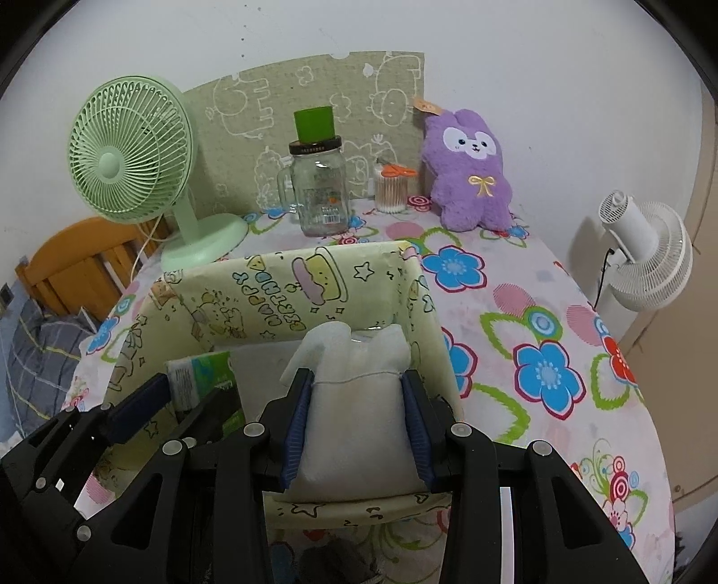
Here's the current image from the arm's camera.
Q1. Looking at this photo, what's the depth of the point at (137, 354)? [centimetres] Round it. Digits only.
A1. 14

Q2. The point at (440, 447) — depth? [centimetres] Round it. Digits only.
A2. 7

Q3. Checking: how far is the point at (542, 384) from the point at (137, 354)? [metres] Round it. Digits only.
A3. 0.32

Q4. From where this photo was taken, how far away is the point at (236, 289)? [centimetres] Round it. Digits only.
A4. 19

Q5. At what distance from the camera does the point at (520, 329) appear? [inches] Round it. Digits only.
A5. 10

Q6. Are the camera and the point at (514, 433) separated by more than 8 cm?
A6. yes

